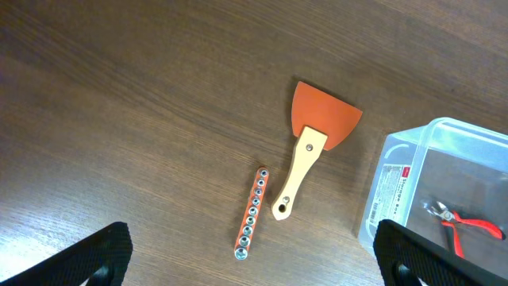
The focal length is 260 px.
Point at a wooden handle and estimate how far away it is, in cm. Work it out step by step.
Position in the image: (311, 141)
Edges: (274, 215), (316, 131)
Apparent size = √((316 - 274)² + (215 - 131)²) = 94 px
Real size ≈ 12.5 cm
Distance = focal length · real size / apparent size = 260 · 12.5 / 94 = 34.6 cm
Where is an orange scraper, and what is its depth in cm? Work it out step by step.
Position in the image: (325, 118)
Edges: (273, 213), (331, 96)
Apparent size = √((331 - 273)² + (213 - 96)²) = 131 px
Real size ≈ 17.6 cm
Distance = focal length · real size / apparent size = 260 · 17.6 / 131 = 34.9 cm
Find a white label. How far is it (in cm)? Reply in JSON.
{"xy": [390, 197], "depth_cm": 30.2}
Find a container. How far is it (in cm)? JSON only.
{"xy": [443, 162], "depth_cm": 37.4}
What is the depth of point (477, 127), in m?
0.28
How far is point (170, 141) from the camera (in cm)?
34.8
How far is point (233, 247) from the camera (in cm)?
34.9
